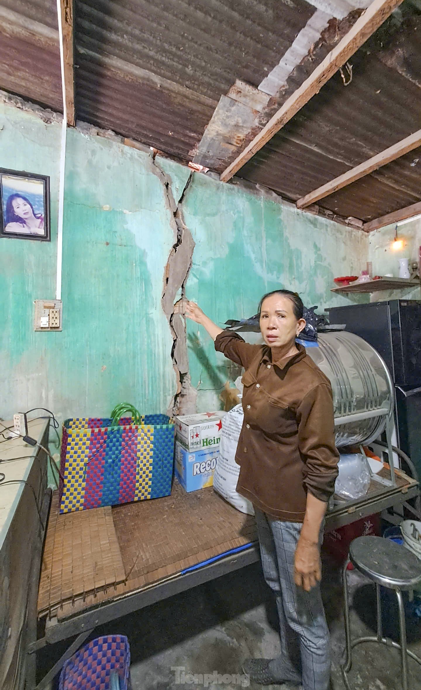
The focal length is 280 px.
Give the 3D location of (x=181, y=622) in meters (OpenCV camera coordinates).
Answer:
(-0.16, 1.60, 1.63)

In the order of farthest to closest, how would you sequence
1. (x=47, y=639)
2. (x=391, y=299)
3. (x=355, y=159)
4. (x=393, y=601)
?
(x=391, y=299) → (x=355, y=159) → (x=393, y=601) → (x=47, y=639)

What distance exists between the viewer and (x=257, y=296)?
8.27ft

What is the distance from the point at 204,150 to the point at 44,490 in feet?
7.95

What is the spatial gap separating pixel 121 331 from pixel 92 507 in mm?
1053

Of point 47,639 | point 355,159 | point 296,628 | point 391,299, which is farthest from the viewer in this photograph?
point 391,299

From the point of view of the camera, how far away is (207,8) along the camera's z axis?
1203mm

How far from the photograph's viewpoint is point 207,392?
7.43 ft

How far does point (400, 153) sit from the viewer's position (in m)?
1.97

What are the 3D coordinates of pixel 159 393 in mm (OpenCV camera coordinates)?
(-370, 353, 2074)

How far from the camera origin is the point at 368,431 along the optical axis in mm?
1946

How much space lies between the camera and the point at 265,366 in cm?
127

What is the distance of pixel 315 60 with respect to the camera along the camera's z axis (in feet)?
4.56

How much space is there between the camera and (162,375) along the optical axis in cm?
208

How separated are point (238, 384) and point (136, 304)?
924 millimetres

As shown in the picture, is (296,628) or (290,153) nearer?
(296,628)

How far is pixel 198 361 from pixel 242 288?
75 centimetres

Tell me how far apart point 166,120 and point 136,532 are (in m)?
2.38

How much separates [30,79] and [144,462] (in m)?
2.21

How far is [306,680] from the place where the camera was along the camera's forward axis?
1.13 m

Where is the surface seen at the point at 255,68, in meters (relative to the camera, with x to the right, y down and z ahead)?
(0.23, -1.40, 1.45)

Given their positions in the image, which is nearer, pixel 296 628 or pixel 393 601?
pixel 296 628

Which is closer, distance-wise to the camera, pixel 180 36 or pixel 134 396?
pixel 180 36
